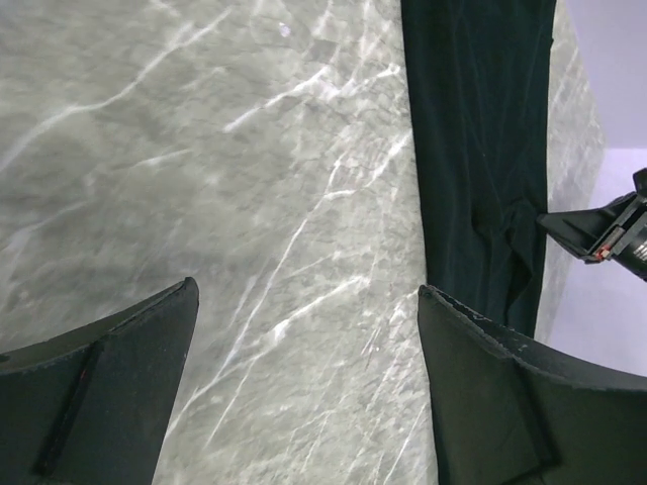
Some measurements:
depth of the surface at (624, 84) about 60.0cm
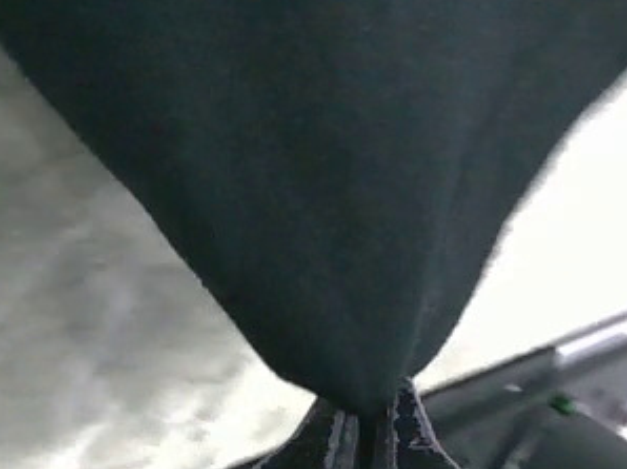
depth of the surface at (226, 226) about 15.5cm
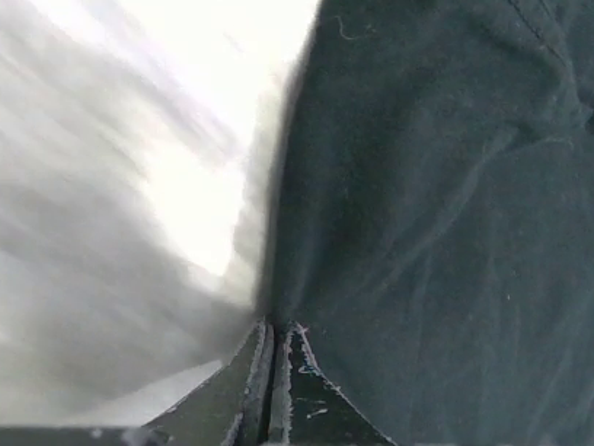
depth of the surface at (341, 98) about 14.6cm
